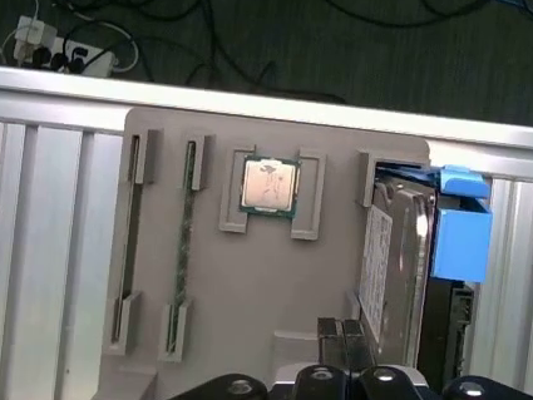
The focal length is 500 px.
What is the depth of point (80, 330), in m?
0.339
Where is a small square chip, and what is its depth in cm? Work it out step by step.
Pixel: (270, 178)
Edges: (267, 213), (272, 158)
Apparent span = √((272 − 267)² + (213 − 158)²) = 55 px
Physical span ≈ 3.6 cm
Distance = focal length × physical span ÷ apparent span = 500 × 3.6 ÷ 55 = 32.7 cm
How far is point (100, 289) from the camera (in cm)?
33.9
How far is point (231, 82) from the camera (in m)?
1.147
